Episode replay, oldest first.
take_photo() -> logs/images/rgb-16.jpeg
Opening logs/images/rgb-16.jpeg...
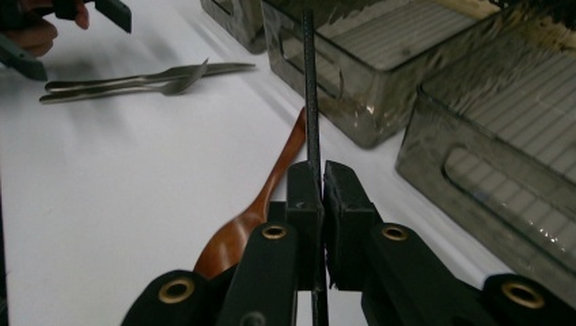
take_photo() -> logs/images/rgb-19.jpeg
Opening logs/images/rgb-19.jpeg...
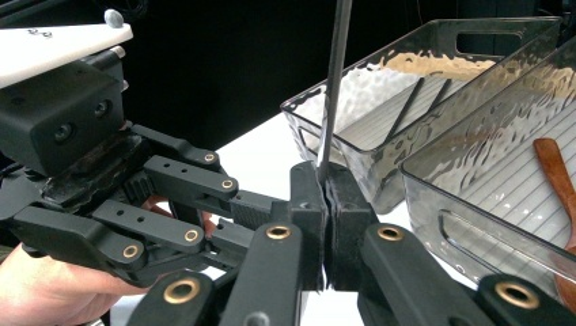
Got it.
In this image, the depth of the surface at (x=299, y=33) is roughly 1036 millimetres.
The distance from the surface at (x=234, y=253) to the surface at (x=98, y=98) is 91 millimetres.
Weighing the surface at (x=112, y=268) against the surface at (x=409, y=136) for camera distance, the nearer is the surface at (x=112, y=268).
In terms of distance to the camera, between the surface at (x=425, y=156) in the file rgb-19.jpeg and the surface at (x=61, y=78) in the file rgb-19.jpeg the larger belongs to the surface at (x=425, y=156) in the file rgb-19.jpeg.
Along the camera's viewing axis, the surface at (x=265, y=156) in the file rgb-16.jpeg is 244 millimetres out.
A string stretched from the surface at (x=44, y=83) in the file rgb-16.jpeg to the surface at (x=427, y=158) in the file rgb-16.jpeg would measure 410 millimetres.
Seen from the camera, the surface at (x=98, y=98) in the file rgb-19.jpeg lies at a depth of 131 millimetres.
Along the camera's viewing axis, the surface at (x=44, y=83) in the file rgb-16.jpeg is 339 millimetres out.
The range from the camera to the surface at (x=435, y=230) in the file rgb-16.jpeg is 193 millimetres.
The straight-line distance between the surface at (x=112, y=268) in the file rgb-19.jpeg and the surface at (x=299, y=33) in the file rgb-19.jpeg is 1052 millimetres.
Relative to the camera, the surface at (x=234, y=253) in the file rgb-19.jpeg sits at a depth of 119 millimetres.
